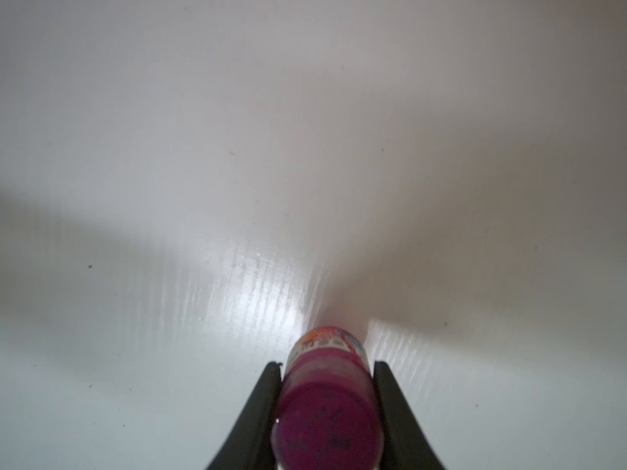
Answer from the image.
Prompt: What's the distance from my viewpoint to the point at (x=126, y=273)? Round it. Spell it out.
Response: twelve centimetres

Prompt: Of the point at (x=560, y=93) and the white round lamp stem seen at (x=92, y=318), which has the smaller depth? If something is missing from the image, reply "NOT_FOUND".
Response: NOT_FOUND

